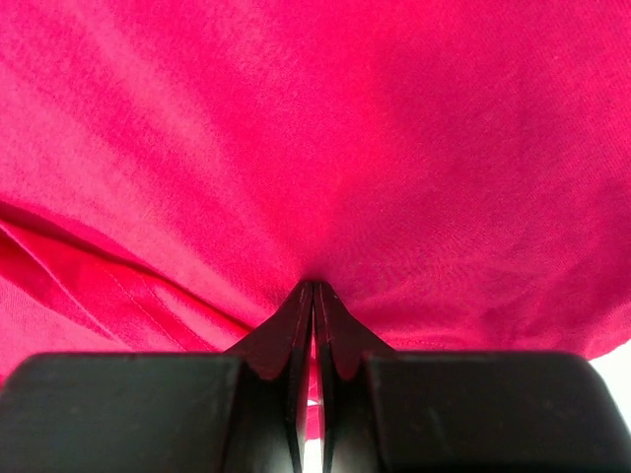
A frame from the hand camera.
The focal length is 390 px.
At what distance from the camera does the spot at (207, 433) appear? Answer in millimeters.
Around 32 mm.

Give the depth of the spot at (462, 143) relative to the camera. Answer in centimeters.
I'd say 10.5 cm.

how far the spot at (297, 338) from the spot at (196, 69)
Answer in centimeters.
approx 7.2 cm

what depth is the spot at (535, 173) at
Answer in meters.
About 0.108 m.

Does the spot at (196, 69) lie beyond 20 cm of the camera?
nope

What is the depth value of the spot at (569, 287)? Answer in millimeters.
The spot at (569, 287) sits about 132 mm away.

